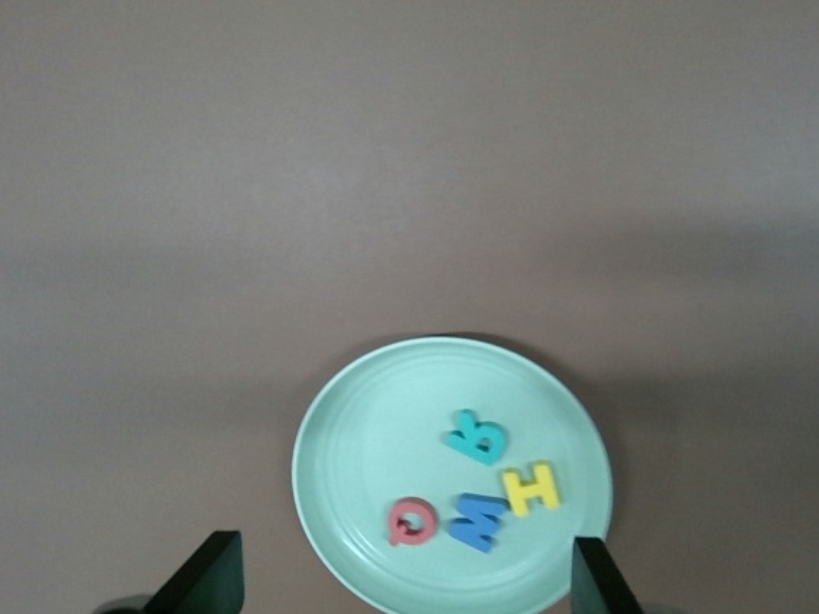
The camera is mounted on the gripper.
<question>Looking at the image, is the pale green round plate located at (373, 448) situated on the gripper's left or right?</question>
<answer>Left!</answer>
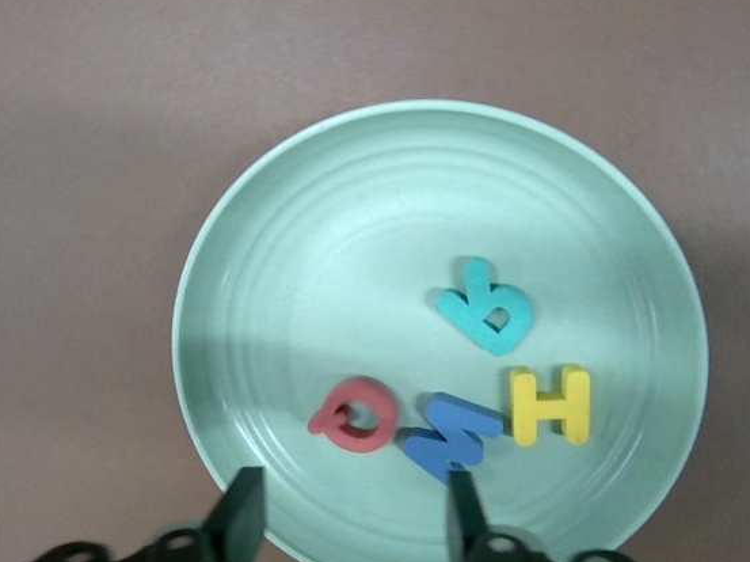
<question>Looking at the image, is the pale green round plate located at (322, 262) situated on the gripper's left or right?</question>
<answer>Left!</answer>
